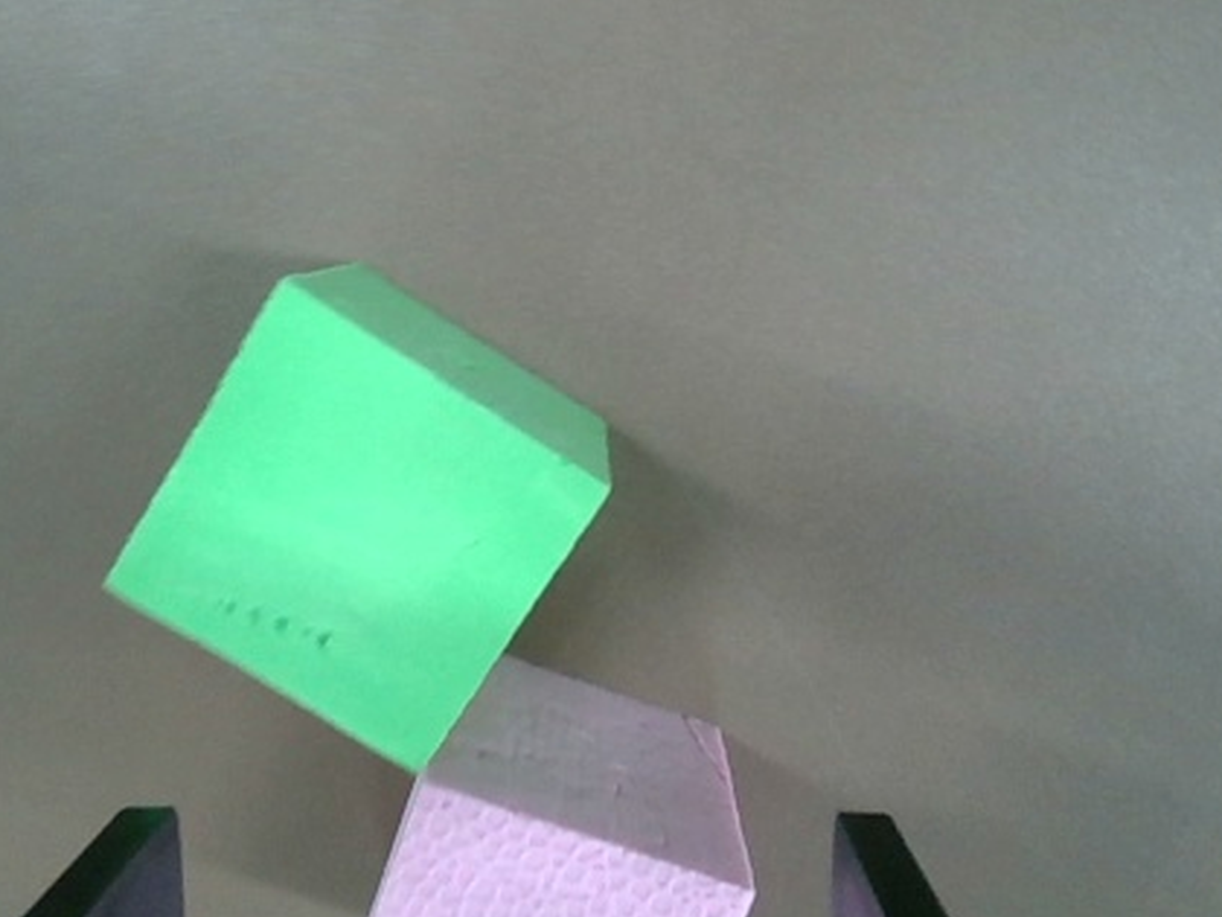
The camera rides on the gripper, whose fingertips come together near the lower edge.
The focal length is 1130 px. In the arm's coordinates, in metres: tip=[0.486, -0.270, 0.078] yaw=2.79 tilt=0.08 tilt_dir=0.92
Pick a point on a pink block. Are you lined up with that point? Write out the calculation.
Pink block: pixel (562, 898)
Spot straight below the gripper: (521, 780)
Gap right in the image ≈ 0.007 m
Gap up in the image ≈ -0.017 m
Image right, in the arm's axes = (cos(yaw), sin(yaw)) = (cos(2.79), sin(2.79)) = (-0.939, 0.344)
Image up, in the arm's axes = (-sin(yaw), cos(yaw)) = (-0.344, -0.939)
Move = gap right × image right + gap up × image up = 0.007 × (-0.939, 0.344) + (-0.017) × (-0.344, -0.939) = (-0.001, 0.018) m
Goal = tip + move = (0.486, -0.270) + (-0.001, 0.018) = (0.485, -0.252) m
Length of the move = √((-0.001)² + 0.018²) = 0.018 m
Lined up (within 0.02 m)? 0.018 < 0.02, so yes
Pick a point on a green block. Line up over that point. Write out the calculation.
Green block: pixel (376, 496)
Spot straight below the gripper: (521, 780)
Gap right in the image ≈ -0.020 m
Gap up in the image ≈ 0.052 m
Image right, in the arm's axes = (cos(yaw), sin(yaw)) = (cos(2.79), sin(2.79)) = (-0.939, 0.344)
Image up, in the arm's axes = (-sin(yaw), cos(yaw)) = (-0.344, -0.939)
Move = gap right × image right + gap up × image up = -0.020 × (-0.939, 0.344) + 0.052 × (-0.344, -0.939) = (0.001, -0.056) m
Goal = tip + move = (0.486, -0.270) + (0.001, -0.056) = (0.487, -0.326) m
Length of the move = √(0.001² + (-0.056)²) = 0.056 m
Lined up before moving (within 0.02 m)? 0.056 ≥ 0.02, so no
